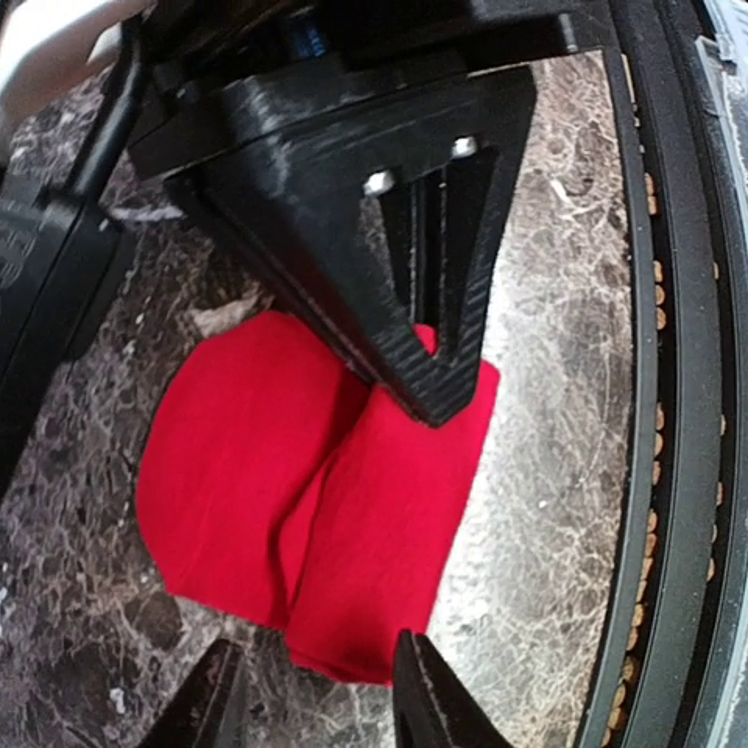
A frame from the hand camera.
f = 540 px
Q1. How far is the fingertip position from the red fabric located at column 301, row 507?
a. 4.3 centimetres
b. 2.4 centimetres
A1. a. 4.3 centimetres

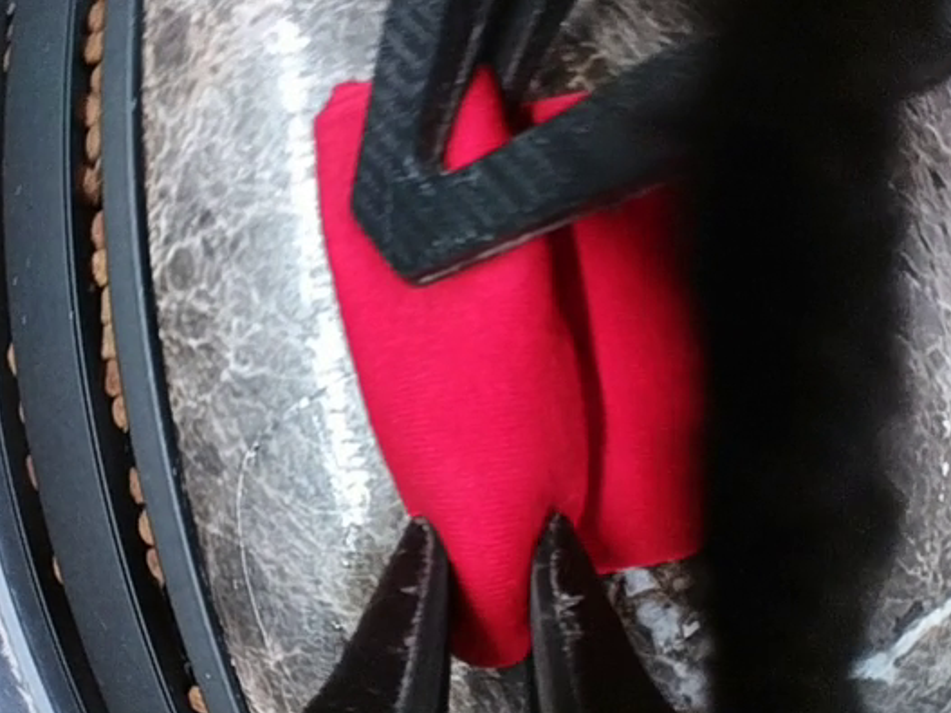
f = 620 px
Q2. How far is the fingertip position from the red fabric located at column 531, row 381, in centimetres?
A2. 2.4 centimetres

